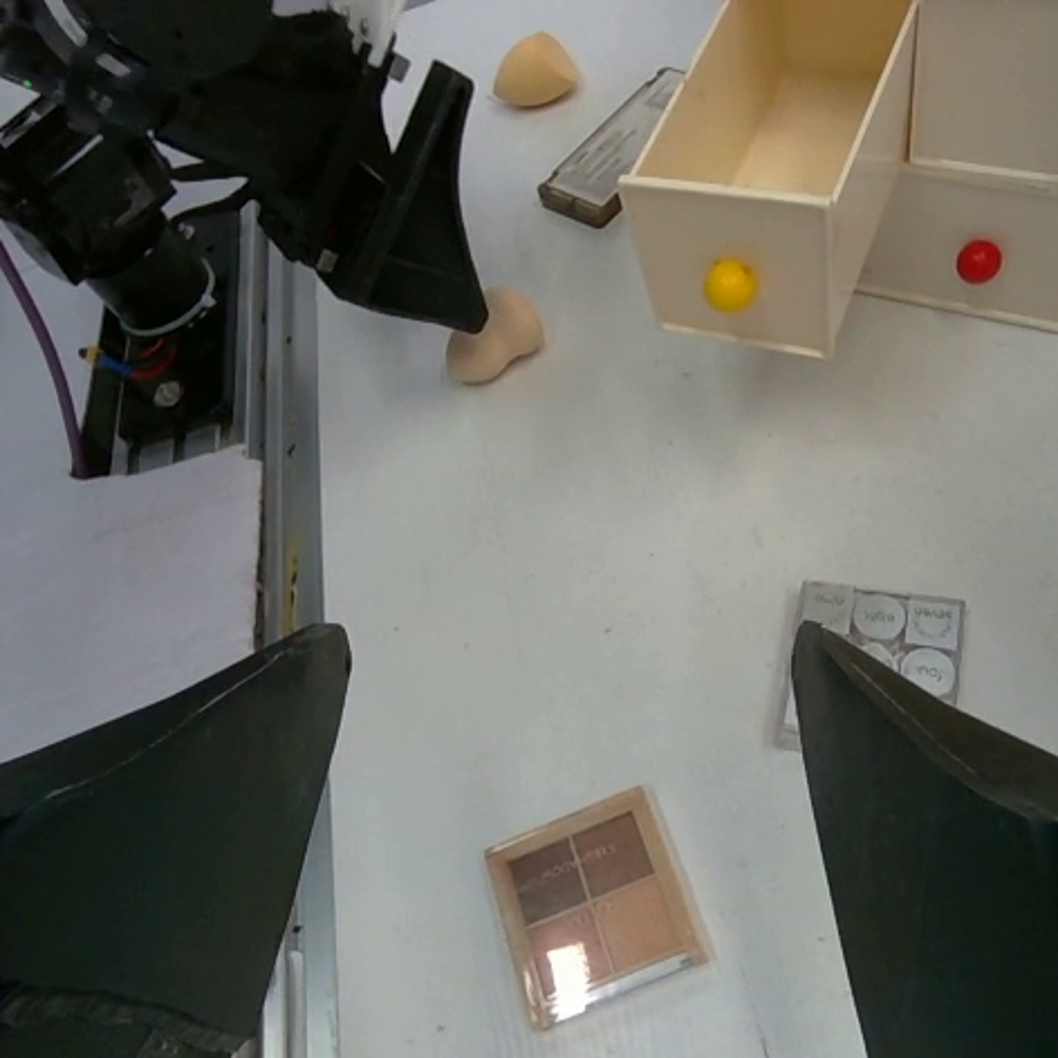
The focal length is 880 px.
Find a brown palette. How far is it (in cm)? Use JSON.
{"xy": [592, 897], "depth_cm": 32.9}
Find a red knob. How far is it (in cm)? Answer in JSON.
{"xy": [980, 258], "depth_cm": 39.0}
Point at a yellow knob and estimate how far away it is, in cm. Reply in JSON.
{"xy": [731, 285], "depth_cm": 31.0}
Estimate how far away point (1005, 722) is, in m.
0.332
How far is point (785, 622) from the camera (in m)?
0.372
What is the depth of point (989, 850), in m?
0.076
